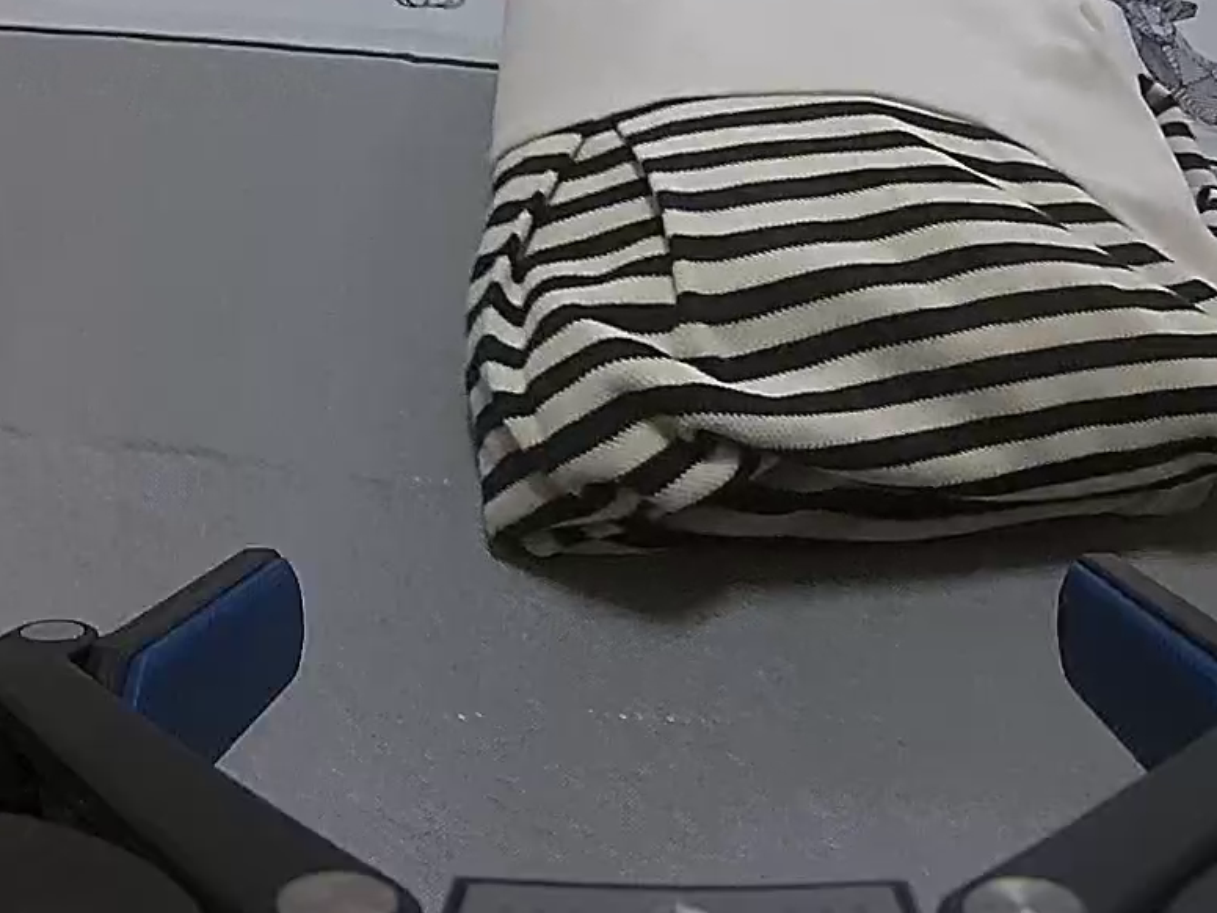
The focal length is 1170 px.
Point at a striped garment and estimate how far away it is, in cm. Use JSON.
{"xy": [846, 317], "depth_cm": 30.5}
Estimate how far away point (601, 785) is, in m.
0.277
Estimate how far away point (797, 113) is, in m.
0.349
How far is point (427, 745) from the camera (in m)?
0.277
